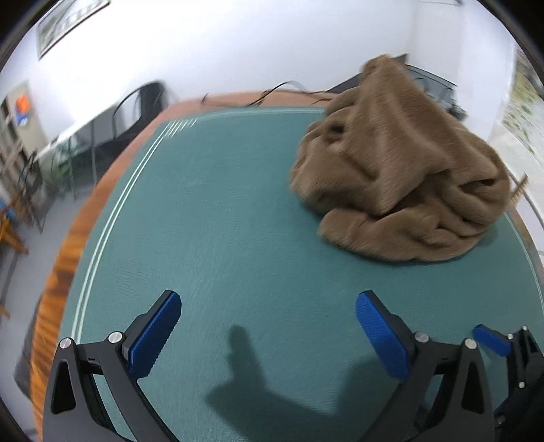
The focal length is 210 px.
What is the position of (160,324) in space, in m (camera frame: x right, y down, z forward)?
(-0.050, 0.044, 0.081)

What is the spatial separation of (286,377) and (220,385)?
45mm

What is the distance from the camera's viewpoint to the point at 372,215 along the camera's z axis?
0.533 feet

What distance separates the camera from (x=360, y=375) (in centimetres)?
11.0

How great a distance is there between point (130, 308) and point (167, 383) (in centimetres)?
7.4

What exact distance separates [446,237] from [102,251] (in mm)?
351

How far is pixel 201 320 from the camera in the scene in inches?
5.58

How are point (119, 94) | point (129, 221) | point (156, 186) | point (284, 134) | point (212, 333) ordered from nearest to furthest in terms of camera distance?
point (212, 333) → point (129, 221) → point (156, 186) → point (284, 134) → point (119, 94)

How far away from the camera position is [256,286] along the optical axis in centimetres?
15.8

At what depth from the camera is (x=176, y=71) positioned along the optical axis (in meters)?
1.26

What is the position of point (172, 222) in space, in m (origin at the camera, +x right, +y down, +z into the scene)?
(-0.100, -0.008, 0.203)

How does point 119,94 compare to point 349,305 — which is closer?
point 349,305

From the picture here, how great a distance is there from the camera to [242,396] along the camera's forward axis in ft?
0.35

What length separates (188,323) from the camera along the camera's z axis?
14.0 cm

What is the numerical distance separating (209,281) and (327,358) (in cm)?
10.8

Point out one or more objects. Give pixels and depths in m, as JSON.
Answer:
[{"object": "green table mat", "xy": [218, 218], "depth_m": 0.204}, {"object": "brown fleece garment", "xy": [401, 167], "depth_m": 0.136}]

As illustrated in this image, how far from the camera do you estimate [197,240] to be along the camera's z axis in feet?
0.61

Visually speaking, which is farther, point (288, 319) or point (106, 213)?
point (106, 213)
